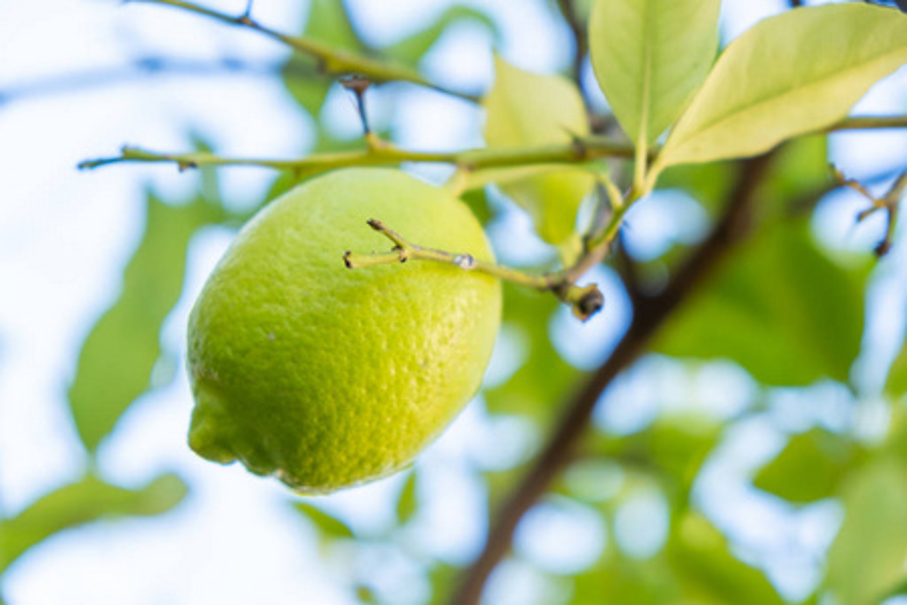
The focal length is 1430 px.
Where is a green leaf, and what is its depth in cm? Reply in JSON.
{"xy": [134, 319], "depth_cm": 49.3}
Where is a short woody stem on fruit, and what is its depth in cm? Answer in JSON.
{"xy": [470, 263], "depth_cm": 29.1}
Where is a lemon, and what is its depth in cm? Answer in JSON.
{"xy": [341, 333], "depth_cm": 29.1}
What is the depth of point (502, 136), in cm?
35.3
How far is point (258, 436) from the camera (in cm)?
29.6
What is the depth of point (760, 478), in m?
0.47
